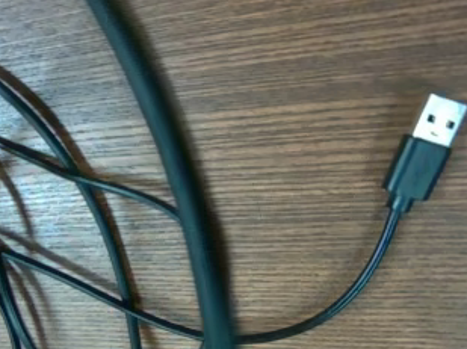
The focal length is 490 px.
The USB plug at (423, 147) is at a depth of 5.6 inches.
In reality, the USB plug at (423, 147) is 0.5 inches wide.
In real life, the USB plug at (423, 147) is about 1.4 inches long.
